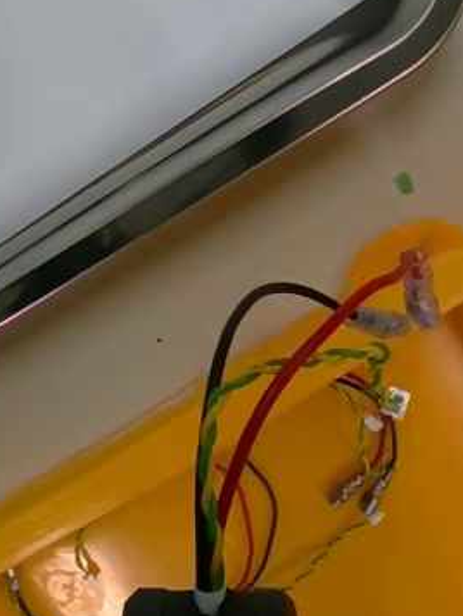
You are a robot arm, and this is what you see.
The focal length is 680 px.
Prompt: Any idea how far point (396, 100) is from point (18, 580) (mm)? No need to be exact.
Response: 258 mm

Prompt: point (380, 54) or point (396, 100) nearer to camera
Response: point (380, 54)

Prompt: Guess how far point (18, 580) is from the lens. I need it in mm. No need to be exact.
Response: 307 mm

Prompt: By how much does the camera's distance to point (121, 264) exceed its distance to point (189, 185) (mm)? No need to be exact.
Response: 46 mm

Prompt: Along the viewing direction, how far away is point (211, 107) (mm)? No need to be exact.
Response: 233 mm

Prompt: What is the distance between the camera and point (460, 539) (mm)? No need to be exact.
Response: 297 mm

